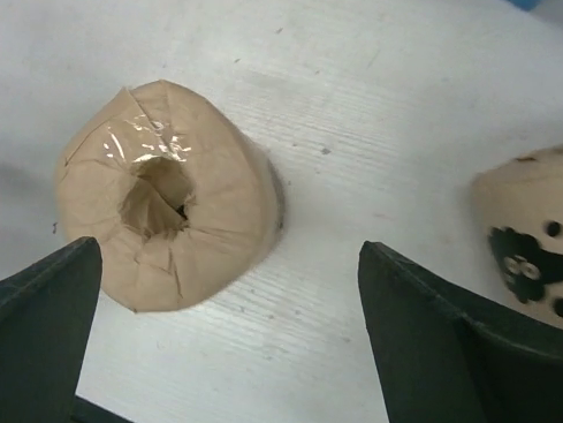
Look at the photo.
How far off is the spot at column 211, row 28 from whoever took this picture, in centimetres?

About 33.4 cm

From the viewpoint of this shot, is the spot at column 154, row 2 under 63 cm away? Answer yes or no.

Yes

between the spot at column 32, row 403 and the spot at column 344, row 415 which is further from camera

The spot at column 344, row 415

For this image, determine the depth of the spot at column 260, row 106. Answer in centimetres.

About 33.2 cm

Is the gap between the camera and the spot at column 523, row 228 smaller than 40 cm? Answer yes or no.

Yes

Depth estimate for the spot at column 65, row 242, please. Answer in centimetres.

About 35.2 cm

